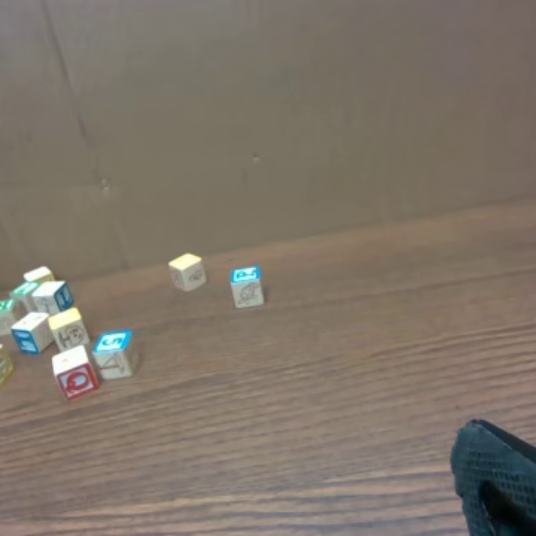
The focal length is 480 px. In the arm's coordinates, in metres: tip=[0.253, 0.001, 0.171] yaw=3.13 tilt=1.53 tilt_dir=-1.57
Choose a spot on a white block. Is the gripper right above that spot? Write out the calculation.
White block: at (32, 329)
Spot straight below the gripper: below the image
Offset right in the image ≈ -0.234 m
Offset up in the image ≈ 0.332 m
Image right, in the arm's axes = (cos(yaw), sin(yaw)) = (cos(3.13), sin(3.13)) = (-1.000, 0.012)
Image up, in the arm's axes = (-sin(yaw), cos(yaw)) = (-0.012, -1.000)
Move = offset right × image right + offset up × image up = -0.234 × (-1.000, 0.012) + 0.332 × (-0.012, -1.000) = (0.230, -0.335) m
New position = tip + move = (0.253, 0.001) + (0.230, -0.335) = (0.483, -0.334) m
Distance to move = √(0.230² + (-0.335)²) = 0.406 m
Lined up (within 0.02 m)? 0.406 ≥ 0.02, so no
